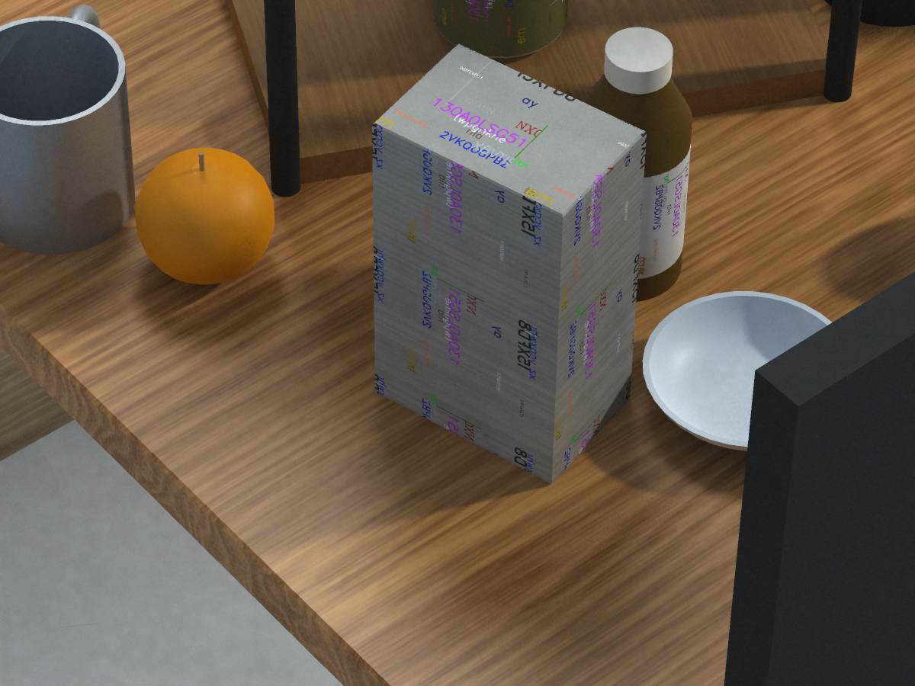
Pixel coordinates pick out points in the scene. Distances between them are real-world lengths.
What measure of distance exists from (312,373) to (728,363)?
18.9 centimetres

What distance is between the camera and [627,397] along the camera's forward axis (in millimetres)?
1632

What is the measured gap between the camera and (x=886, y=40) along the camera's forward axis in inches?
71.19

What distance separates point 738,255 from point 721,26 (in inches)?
5.70

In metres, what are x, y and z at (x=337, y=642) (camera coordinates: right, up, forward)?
(-0.051, -0.127, 1.540)

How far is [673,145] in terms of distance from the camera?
1.617 m

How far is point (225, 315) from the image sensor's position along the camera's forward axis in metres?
1.671

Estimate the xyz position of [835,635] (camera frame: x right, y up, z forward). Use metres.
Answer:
(0.130, -0.101, 1.247)

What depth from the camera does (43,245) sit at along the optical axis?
169.3cm

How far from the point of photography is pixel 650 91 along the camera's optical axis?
1601 mm

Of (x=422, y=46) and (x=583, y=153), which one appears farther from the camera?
(x=422, y=46)

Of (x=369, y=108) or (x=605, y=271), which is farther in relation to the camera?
(x=369, y=108)

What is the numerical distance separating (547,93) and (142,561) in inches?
43.34

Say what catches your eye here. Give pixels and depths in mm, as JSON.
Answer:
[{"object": "box", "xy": [505, 260], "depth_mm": 1521}]

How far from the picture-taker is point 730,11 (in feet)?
5.895

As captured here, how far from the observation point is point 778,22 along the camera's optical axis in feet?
5.876

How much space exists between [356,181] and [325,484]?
0.195 meters

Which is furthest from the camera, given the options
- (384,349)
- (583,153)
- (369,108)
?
(369,108)
